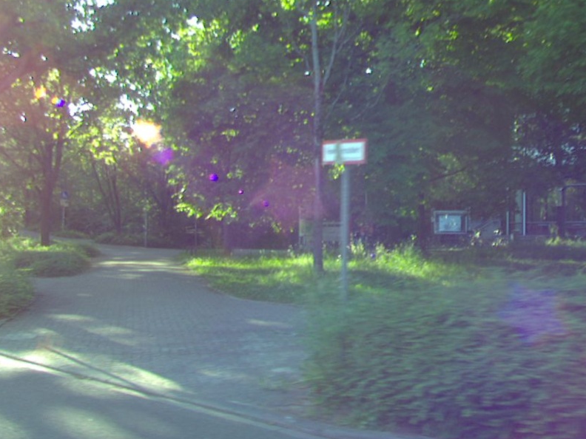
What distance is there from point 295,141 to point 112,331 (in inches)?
376

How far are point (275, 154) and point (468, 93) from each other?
546 cm

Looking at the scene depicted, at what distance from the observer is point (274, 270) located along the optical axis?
20508 millimetres

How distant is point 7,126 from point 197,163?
9.79 m

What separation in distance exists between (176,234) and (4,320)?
33478mm

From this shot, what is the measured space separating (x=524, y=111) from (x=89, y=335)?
1922 cm

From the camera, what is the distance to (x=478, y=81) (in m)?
19.4

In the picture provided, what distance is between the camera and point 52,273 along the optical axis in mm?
22916

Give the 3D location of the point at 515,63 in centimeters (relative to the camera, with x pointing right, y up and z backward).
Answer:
(582, 398, -1912)

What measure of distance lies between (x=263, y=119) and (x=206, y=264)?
7.06 meters

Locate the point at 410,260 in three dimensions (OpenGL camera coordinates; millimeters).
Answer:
(3238, -1097, -20182)

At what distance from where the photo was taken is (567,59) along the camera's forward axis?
604 inches

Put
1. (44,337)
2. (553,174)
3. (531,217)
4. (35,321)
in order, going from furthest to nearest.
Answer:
(531,217), (553,174), (35,321), (44,337)

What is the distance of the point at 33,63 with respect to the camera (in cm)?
1854

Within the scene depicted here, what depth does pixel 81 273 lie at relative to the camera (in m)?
23.8

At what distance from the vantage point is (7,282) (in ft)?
45.3

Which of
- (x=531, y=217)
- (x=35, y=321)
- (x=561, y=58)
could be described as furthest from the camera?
(x=531, y=217)

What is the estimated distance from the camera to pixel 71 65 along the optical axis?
67.5ft

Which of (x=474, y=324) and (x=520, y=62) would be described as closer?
(x=474, y=324)

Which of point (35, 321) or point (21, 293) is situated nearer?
point (35, 321)

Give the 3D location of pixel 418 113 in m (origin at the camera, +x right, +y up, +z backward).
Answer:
(3.42, 2.81, -19.95)

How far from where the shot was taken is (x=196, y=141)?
2193 centimetres

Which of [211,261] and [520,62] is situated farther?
[211,261]
